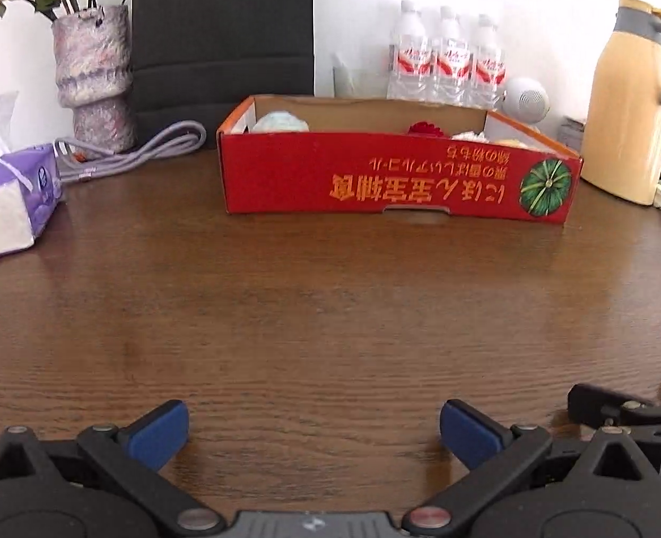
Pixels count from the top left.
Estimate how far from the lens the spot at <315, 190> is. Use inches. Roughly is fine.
~12 inches

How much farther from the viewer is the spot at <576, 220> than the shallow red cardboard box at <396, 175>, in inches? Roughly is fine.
~2 inches

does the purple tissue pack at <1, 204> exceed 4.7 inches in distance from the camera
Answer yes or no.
yes

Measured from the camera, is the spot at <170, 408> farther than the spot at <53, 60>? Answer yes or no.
no

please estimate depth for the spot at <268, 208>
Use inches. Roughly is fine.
~13 inches

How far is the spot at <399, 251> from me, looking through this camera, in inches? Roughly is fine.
~11 inches

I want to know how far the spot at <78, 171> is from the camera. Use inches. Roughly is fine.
~17 inches

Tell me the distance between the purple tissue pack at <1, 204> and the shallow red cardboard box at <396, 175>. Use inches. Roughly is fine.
~13 inches

